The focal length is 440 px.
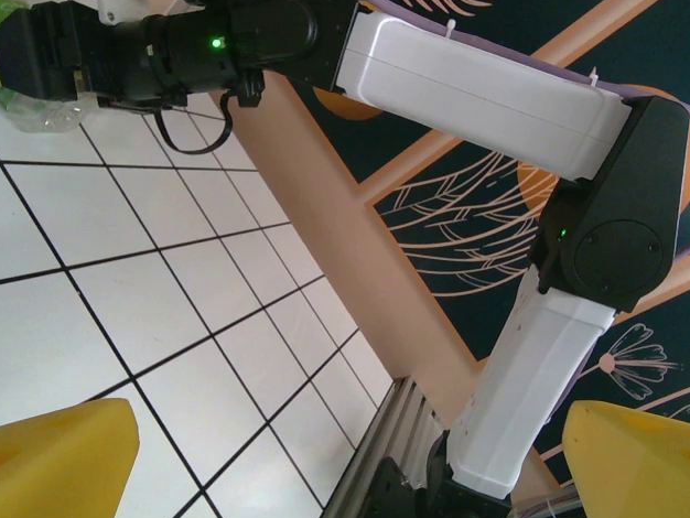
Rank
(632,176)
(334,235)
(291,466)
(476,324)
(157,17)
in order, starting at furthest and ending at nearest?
(334,235), (476,324), (291,466), (157,17), (632,176)

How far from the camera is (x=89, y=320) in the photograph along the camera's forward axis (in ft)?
1.07

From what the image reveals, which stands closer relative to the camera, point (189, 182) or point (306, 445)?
point (306, 445)

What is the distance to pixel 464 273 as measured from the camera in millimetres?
692

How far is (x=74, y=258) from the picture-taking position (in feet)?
1.14

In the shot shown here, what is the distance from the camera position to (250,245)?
1.863 ft

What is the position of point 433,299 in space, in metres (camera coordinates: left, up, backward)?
(-0.145, -0.066, -0.714)

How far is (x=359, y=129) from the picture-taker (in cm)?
70.6

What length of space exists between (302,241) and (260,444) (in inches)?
14.14

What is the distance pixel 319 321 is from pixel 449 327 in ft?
0.78

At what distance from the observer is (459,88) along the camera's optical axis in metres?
0.28

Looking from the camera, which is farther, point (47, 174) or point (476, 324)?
point (476, 324)

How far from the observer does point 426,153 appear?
0.68 metres

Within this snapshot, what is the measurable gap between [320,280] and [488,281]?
0.26 metres

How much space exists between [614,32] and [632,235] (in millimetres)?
443

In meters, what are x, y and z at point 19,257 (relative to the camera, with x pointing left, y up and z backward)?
(0.235, 0.001, -0.310)

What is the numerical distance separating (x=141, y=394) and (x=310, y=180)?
48.8 cm

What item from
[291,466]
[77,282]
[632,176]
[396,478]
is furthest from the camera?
[396,478]

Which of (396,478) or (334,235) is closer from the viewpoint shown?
(396,478)

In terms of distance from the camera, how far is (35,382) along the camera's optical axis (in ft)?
0.90

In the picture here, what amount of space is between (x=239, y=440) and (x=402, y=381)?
0.41m

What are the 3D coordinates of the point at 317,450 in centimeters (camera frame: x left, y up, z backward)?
(2.8, -20.1, -45.4)

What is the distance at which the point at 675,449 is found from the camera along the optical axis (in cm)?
6.9
